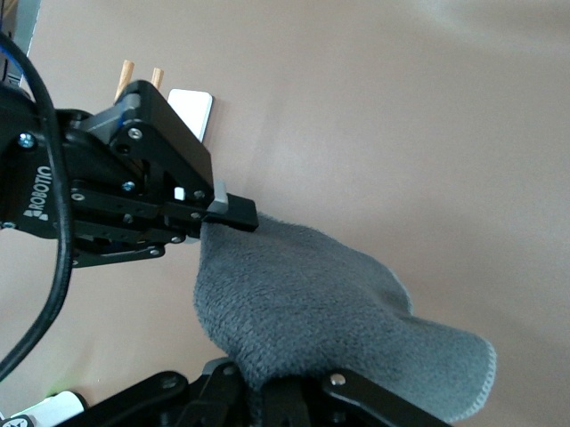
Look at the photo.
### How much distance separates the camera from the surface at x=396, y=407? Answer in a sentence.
The range from the camera to the surface at x=396, y=407 is 3.7 inches.

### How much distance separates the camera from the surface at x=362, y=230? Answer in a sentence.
The range from the camera to the surface at x=362, y=230 is 18.0 inches.

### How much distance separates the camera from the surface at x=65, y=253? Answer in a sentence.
The range from the camera to the surface at x=65, y=253 is 5.9 inches.

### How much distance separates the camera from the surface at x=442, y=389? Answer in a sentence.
The range from the camera to the surface at x=442, y=389 is 5.5 inches.

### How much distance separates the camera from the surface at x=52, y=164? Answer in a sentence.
The range from the camera to the surface at x=52, y=164 is 5.7 inches.

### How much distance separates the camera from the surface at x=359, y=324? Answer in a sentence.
The range from the camera to the surface at x=359, y=324 is 5.2 inches.

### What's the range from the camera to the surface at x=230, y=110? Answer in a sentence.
The distance from the camera to the surface at x=230, y=110 comes out to 23.1 inches.

